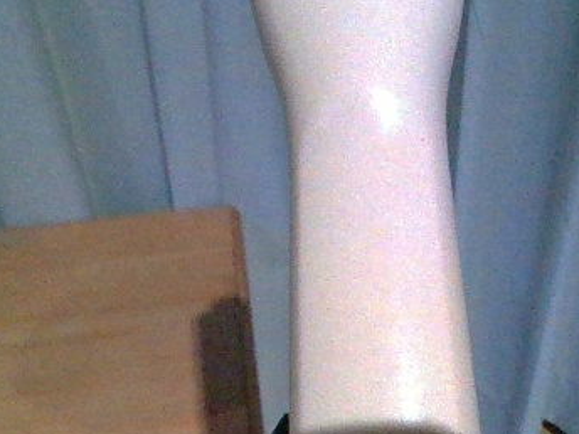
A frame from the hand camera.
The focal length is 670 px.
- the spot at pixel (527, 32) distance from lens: 725mm
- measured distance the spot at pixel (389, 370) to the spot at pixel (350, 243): 18mm
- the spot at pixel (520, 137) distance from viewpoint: 775mm
